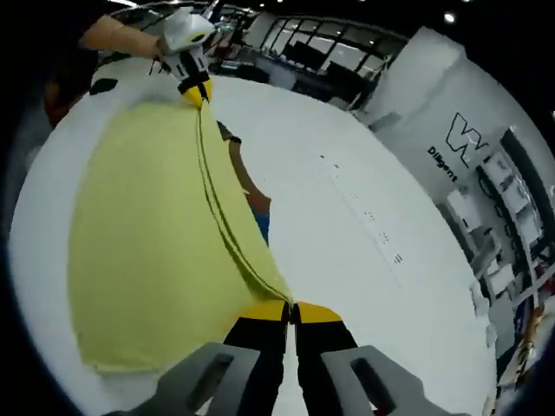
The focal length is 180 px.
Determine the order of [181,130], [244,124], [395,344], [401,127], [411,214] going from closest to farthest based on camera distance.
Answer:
[395,344] → [181,130] → [244,124] → [411,214] → [401,127]

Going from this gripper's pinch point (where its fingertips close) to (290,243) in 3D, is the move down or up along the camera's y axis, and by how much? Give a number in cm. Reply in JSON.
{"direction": "up", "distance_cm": 2.9}

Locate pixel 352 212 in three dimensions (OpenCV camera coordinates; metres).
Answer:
(0.097, -0.007, 0.261)

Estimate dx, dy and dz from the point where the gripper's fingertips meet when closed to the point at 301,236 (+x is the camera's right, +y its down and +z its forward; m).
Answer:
(0.003, -0.035, 0.064)

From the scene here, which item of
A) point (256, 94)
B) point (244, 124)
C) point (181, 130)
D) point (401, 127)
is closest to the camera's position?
point (181, 130)

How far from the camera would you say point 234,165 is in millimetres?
208

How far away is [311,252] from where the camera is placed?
0.605 feet

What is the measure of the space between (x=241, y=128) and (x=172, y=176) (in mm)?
168

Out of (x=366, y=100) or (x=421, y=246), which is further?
(x=366, y=100)

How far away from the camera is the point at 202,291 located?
0.370 feet

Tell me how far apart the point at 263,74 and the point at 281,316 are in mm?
2623

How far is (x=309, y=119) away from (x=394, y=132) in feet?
6.724

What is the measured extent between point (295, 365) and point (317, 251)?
0.379 ft

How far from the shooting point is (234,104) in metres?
0.335

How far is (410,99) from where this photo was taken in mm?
1475

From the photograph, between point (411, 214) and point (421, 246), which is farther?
point (411, 214)

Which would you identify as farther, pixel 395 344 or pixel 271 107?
pixel 271 107

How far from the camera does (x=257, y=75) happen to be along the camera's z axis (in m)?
1.877

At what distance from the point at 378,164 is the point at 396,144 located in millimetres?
2070

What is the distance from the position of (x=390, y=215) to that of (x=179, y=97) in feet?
1.599

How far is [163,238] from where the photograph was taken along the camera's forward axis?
120 millimetres

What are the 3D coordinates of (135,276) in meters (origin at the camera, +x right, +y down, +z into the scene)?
(-0.110, 0.043, 0.094)

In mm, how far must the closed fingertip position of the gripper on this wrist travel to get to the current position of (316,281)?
42

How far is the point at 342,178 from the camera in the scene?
0.312 meters

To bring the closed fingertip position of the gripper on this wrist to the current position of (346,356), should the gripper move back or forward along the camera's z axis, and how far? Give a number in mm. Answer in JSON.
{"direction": "back", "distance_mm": 76}

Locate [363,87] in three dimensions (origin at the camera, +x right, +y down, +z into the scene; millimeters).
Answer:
(983, -1682, 1770)

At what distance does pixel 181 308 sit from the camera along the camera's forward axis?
3.89 inches
